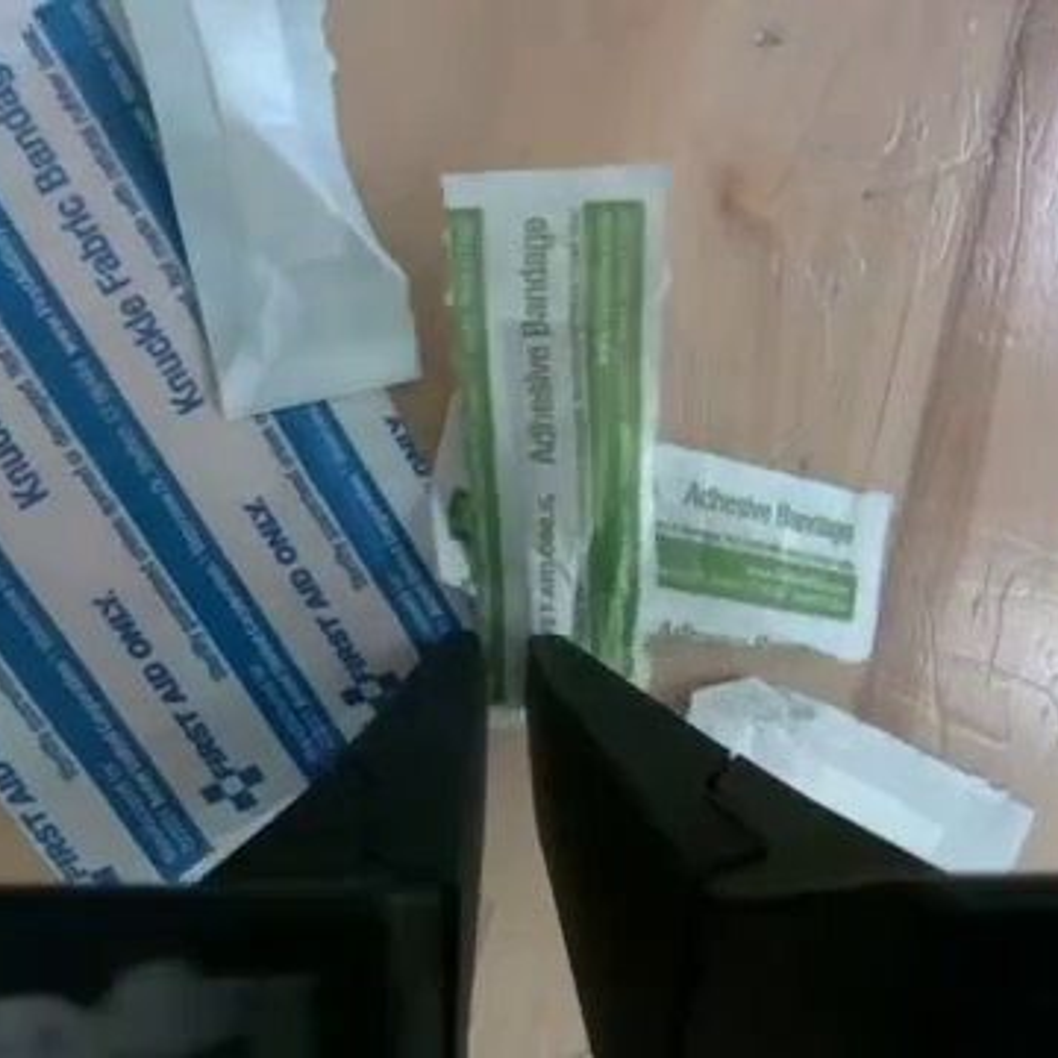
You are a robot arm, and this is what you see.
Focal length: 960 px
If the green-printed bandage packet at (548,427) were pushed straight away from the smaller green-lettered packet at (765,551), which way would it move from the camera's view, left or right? left
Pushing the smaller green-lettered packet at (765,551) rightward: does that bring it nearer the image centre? no
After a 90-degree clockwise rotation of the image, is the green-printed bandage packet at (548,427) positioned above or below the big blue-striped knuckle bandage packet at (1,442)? below
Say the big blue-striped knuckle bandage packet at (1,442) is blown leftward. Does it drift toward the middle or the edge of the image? the edge
